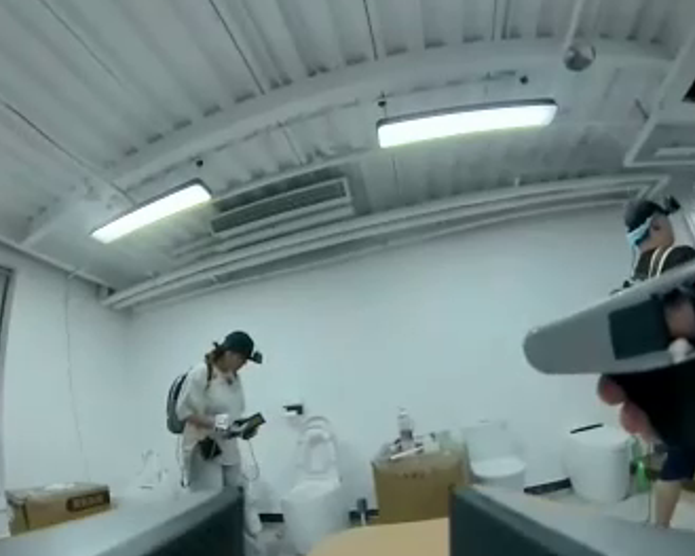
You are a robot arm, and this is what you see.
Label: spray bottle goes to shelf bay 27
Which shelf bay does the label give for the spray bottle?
Bay 27
Along the optical axis, what's the offset from the point at (326,43) to the point at (322,144)?
0.69 m
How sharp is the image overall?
Somewhat blurry and soft
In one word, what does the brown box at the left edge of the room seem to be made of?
Cardboard
What's the distance to the cap at (237,343) from the camera position?
1.79 m
how far between the point at (157,159) and the cap at (237,343)
1.32 m
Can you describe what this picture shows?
A wide-angle view of a white room where a person in a dark cap and backpack looks at a handheld device near several toilets and cardboard boxes, with another person partly visible on the right.
